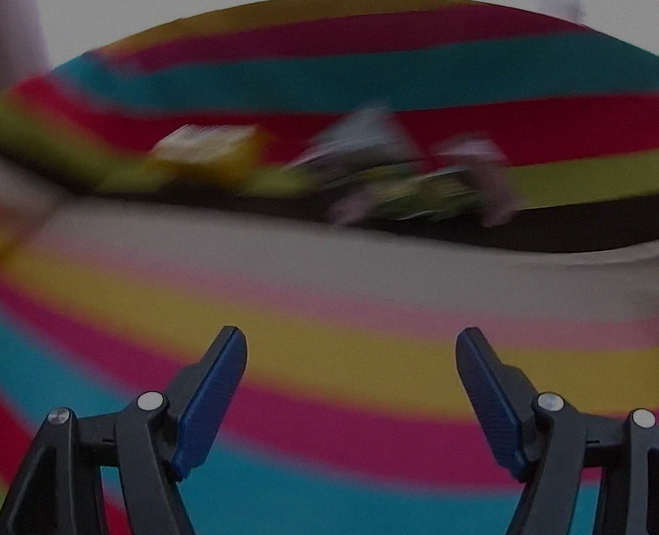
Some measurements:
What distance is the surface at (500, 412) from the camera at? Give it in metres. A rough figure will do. 0.07
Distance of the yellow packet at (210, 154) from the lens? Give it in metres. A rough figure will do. 0.33
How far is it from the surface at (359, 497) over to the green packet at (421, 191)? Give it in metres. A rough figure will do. 0.24
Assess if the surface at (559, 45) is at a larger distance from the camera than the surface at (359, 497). yes
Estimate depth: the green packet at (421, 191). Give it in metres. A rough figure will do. 0.29
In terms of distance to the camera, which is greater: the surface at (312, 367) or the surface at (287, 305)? surface at (287, 305)
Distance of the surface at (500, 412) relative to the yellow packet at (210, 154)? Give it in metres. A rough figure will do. 0.34
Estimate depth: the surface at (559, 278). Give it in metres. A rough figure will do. 0.23
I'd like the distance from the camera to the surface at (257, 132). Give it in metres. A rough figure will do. 0.38
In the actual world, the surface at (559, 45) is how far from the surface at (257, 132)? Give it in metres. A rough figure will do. 0.34
